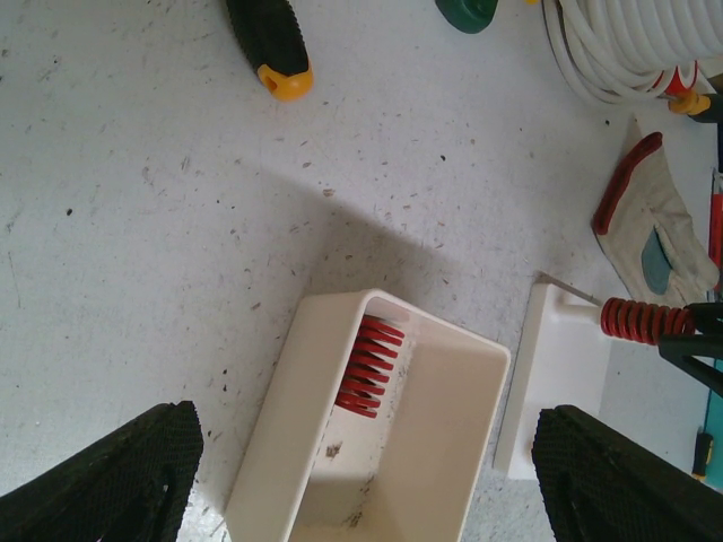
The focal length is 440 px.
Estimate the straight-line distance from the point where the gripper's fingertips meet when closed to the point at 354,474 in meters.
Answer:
0.209

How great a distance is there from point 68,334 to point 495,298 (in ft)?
0.918

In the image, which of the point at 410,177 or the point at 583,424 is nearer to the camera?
the point at 583,424

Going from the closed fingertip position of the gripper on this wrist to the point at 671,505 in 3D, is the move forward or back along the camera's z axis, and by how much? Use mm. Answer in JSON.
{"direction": "back", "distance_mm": 40}

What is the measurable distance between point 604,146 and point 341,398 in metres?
0.363

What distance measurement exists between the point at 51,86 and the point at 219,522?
22.3 centimetres

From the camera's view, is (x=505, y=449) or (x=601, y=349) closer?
(x=505, y=449)

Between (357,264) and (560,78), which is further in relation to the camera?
(560,78)

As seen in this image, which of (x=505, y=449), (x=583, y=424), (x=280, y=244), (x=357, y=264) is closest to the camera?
(x=583, y=424)

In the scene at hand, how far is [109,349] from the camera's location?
198mm

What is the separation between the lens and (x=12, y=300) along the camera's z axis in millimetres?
178

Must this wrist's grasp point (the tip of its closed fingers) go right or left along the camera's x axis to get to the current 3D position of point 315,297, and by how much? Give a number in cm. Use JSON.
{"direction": "left", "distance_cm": 2.9}

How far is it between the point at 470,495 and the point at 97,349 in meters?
0.199

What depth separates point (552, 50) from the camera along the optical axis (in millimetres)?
373

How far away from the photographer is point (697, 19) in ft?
1.027

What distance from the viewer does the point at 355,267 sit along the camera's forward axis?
0.890 feet

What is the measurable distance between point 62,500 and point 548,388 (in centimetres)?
37.8

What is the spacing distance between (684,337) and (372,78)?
247 mm

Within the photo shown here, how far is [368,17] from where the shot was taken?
26.8 cm

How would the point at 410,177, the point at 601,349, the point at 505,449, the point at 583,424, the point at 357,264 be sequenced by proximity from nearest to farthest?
1. the point at 583,424
2. the point at 357,264
3. the point at 410,177
4. the point at 505,449
5. the point at 601,349

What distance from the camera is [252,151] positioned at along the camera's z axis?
0.231m

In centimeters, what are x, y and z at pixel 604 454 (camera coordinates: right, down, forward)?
(3.7, 2.8, 6.9)

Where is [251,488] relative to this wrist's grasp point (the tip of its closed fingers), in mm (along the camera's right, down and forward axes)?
(-58, 70, 119)

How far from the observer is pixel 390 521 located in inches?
10.44

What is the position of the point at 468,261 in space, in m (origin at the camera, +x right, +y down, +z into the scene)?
(0.074, -0.011, 0.328)

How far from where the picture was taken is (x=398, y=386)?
296 millimetres

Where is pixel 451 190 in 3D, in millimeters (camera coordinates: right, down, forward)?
(59, -61, 314)
